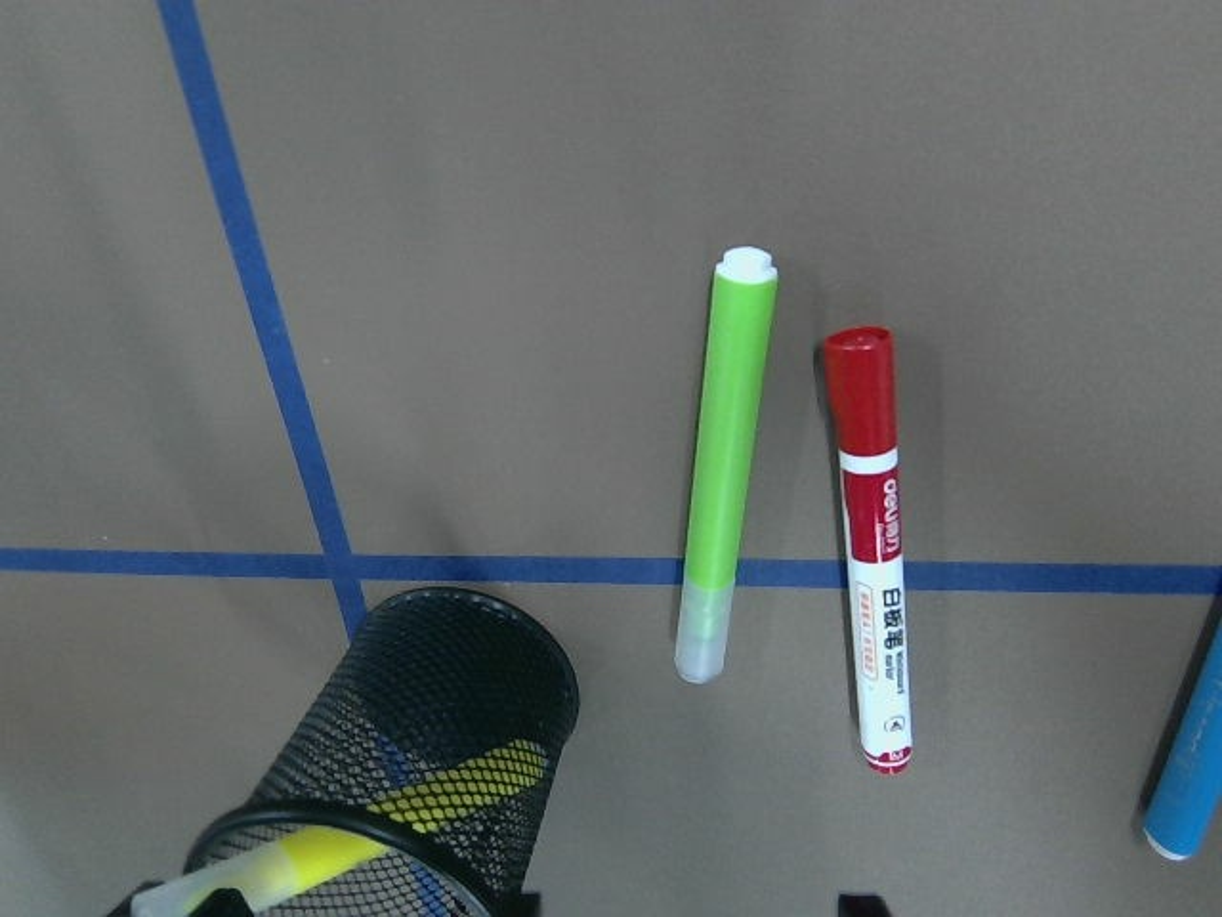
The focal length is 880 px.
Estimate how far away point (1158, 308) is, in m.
0.211
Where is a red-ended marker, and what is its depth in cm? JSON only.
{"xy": [860, 358], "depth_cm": 21.9}
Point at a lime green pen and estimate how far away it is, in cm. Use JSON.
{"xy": [745, 277], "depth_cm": 21.6}
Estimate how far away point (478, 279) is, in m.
0.238
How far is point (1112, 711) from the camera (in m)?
0.266
